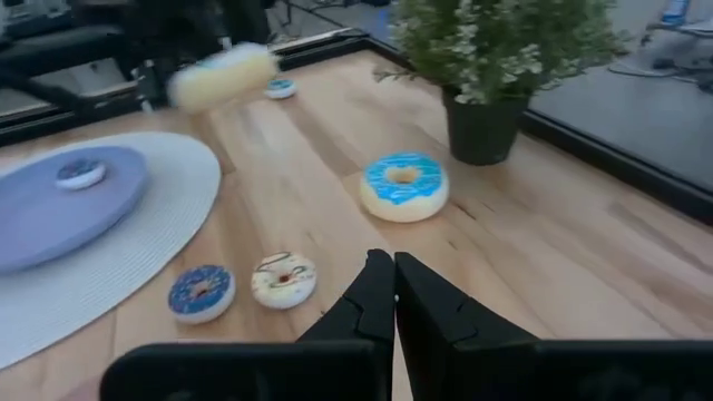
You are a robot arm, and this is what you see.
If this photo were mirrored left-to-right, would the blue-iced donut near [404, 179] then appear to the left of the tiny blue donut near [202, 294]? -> yes
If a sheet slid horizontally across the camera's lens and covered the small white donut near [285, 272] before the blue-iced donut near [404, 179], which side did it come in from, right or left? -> left
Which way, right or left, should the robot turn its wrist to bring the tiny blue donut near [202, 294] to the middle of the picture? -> left
